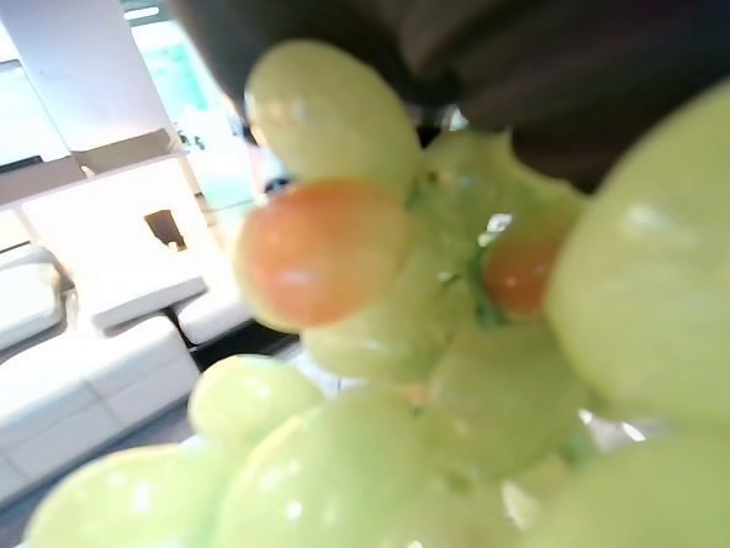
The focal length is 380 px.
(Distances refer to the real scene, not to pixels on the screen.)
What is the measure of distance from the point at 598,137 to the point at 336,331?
0.175ft

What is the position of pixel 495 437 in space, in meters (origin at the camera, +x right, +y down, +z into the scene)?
(0.022, 0.028, 0.063)

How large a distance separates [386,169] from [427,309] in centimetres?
2.7

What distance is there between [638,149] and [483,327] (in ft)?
0.124

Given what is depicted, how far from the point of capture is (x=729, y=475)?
4.2 cm

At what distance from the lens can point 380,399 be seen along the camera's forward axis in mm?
71

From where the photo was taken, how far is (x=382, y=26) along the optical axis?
0.196 feet

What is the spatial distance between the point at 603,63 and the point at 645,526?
59 mm

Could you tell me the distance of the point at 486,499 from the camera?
0.205 feet

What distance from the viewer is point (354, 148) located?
6.7cm

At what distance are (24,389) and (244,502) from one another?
1.519 m

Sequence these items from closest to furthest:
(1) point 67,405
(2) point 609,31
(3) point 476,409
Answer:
1. (2) point 609,31
2. (3) point 476,409
3. (1) point 67,405

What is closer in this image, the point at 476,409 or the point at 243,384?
the point at 476,409

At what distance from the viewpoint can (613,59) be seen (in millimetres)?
46

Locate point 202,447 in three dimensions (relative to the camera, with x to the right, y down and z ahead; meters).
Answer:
(-0.045, 0.048, 0.105)

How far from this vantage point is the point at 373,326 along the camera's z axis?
0.241 ft

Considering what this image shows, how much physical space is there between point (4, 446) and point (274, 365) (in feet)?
4.941

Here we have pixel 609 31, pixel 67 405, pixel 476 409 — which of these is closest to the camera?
pixel 609 31

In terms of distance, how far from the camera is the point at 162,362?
1341 millimetres

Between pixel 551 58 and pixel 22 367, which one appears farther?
pixel 22 367

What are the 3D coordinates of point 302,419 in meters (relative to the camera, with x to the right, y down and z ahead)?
(-0.012, 0.028, 0.074)

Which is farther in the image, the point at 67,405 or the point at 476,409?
the point at 67,405

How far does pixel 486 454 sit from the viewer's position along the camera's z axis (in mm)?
62
